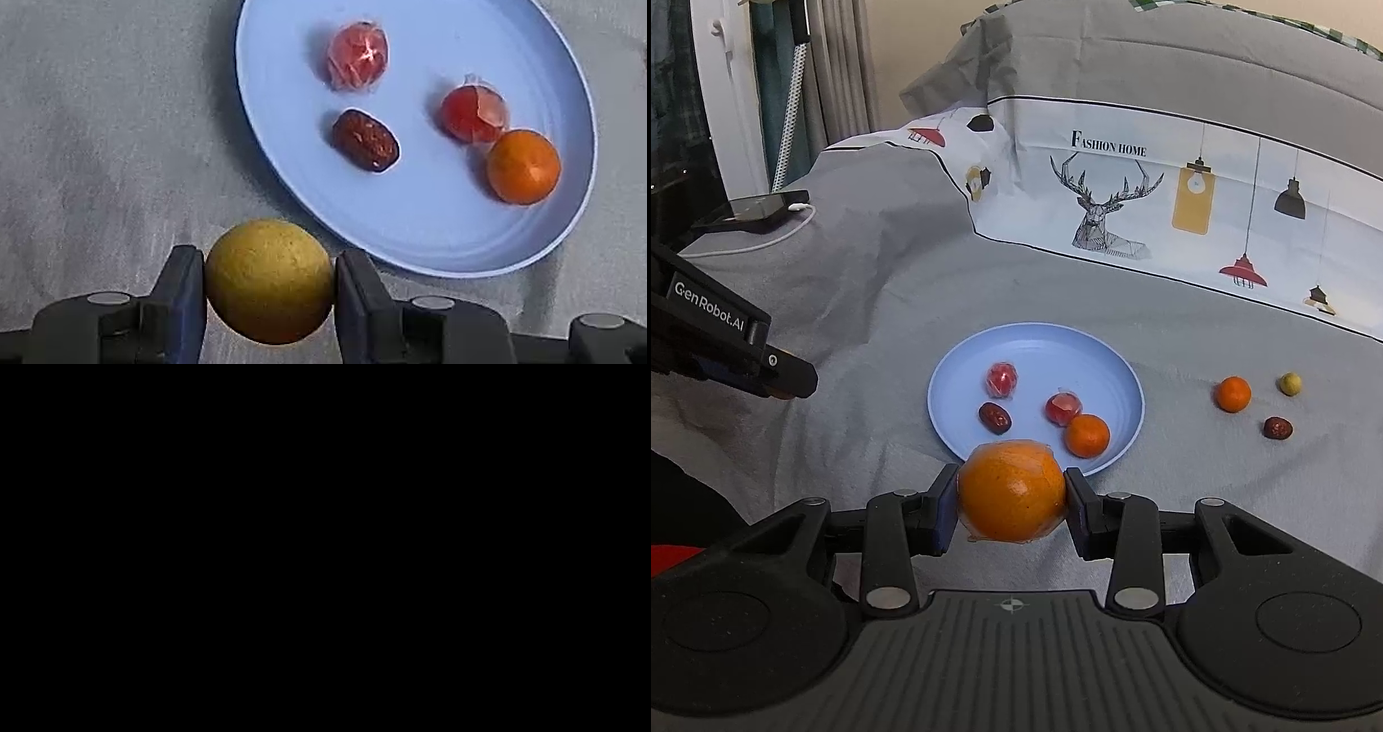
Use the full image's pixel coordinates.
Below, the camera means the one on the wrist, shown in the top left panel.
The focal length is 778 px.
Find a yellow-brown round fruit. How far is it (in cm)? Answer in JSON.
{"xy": [270, 280], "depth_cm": 12.9}
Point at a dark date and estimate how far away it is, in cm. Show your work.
Position in the image: (365, 139)
Edges: (337, 119), (394, 164)
Size in pixels = sqrt((394 - 337)^2 + (164 - 119)^2) = 73 px
Real size ≈ 3.4 cm
Distance = focal length * real size / size in pixels = 778 * 3.4 / 73 = 36.2 cm
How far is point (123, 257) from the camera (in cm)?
30.0
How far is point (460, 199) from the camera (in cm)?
36.4
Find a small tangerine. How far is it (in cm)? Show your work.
Position in the image: (521, 167)
Edges: (523, 129), (523, 205)
Size in pixels = 205 - 129 = 76 px
Real size ≈ 3.7 cm
Distance = focal length * real size / size in pixels = 778 * 3.7 / 76 = 37.9 cm
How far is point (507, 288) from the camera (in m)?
0.346
